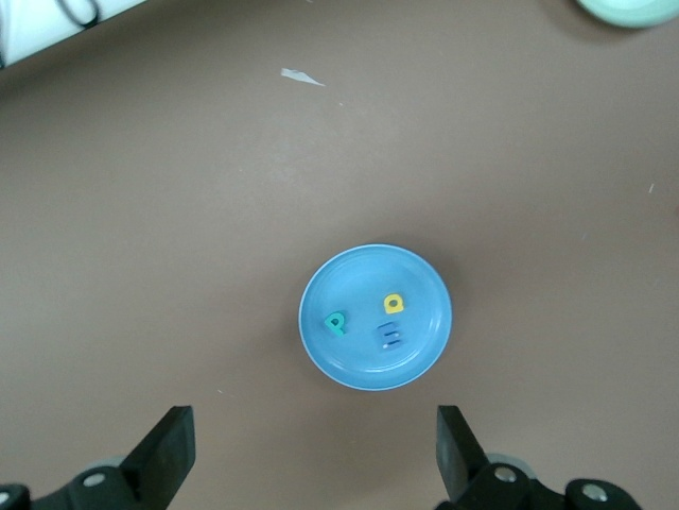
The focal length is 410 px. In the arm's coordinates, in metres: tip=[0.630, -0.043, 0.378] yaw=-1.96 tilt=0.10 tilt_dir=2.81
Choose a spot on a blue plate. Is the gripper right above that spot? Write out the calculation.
Blue plate: pixel (376, 308)
Where the gripper would land: (333, 252)
Offset right in the image ≈ 0.056 m
Offset up in the image ≈ -0.076 m
Image right, in the arm's axes = (cos(yaw), sin(yaw)) = (cos(-1.96), sin(-1.96)) = (-0.379, -0.925)
Image up, in the arm's axes = (-sin(yaw), cos(yaw)) = (0.925, -0.379)
Move = offset right × image right + offset up × image up = 0.056 × (-0.379, -0.925) + (-0.076) × (0.925, -0.379) = (-0.092, -0.023) m
Goal = tip + move = (0.630, -0.043) + (-0.092, -0.023) = (0.538, -0.066) m
Distance to move = √((-0.092)² + (-0.023)²) = 0.095 m
Lined up (within 0.02 m)? 0.095 ≥ 0.02, so no
